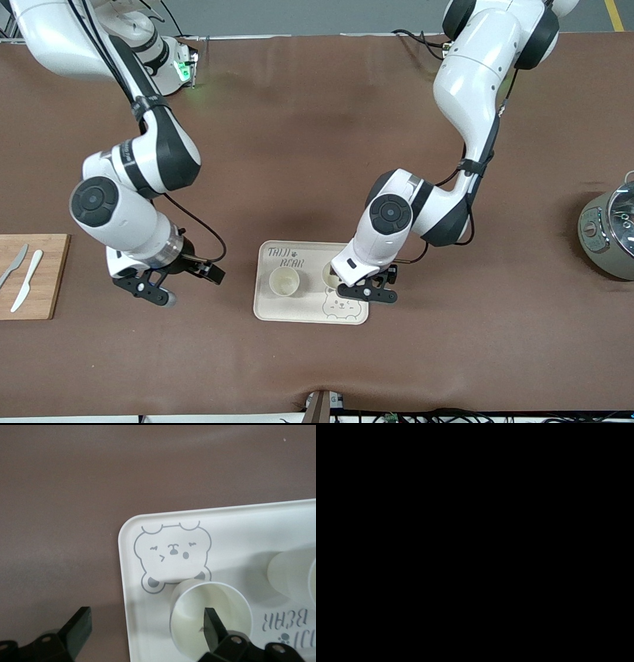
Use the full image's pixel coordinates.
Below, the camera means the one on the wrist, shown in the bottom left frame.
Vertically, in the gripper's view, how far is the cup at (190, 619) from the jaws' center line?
4.3 centimetres down
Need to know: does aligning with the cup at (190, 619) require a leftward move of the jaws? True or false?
False
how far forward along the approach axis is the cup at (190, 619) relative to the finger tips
About 8.6 centimetres
